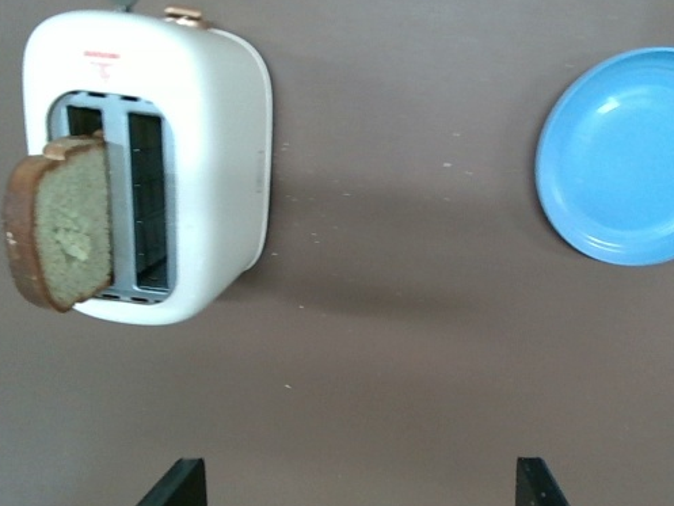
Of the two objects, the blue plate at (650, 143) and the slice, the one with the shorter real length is the slice.
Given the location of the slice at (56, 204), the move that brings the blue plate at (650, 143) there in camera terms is 44.8 centimetres to the left, 7.9 centimetres down and 17.2 centimetres back.
